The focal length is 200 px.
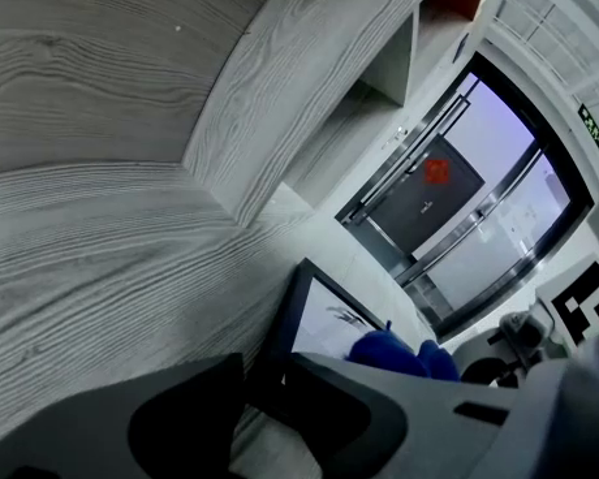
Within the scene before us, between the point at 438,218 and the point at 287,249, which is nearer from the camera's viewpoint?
the point at 287,249

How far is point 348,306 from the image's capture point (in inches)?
8.16

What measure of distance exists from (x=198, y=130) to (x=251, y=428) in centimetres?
27.9

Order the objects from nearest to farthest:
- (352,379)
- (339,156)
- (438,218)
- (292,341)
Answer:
(352,379) → (292,341) → (339,156) → (438,218)

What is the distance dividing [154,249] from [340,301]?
0.181 meters

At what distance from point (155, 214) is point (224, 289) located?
86 mm

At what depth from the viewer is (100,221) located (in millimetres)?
94

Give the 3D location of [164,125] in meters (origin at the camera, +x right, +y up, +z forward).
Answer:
(-0.138, 0.128, 0.169)

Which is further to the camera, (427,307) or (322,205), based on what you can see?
(427,307)

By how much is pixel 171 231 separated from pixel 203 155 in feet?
0.378

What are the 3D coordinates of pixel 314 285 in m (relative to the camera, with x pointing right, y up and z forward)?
(0.016, -0.046, 0.193)

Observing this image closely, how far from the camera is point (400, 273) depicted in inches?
105.54

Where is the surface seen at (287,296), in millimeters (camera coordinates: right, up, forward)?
(-10, -48, 162)

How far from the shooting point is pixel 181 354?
0.078 metres

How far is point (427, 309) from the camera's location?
263.4cm

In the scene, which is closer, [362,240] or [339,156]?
[339,156]

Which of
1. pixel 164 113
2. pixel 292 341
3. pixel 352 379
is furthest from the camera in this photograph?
pixel 164 113

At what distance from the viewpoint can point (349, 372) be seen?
0.067 metres

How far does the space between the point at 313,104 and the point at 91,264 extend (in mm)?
193

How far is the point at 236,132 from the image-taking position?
0.596 feet

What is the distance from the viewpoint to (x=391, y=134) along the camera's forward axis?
1373 mm

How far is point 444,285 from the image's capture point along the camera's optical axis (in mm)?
2534

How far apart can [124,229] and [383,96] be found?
445 millimetres
